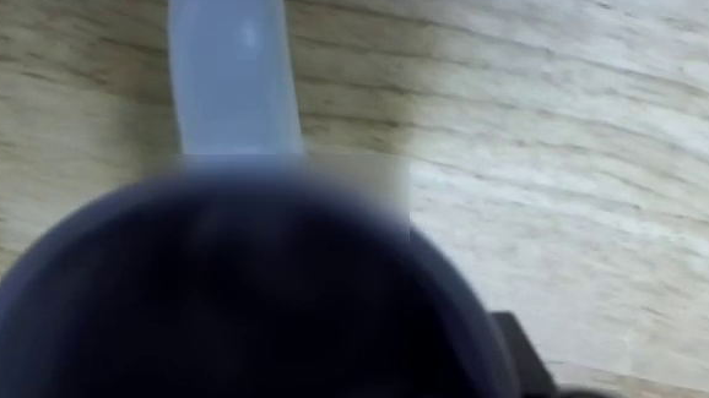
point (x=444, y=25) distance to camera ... 0.25m
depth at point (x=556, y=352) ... 0.27m
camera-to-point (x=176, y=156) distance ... 0.25m
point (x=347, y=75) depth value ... 0.25m
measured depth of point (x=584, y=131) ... 0.26m
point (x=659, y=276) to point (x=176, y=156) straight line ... 0.14m
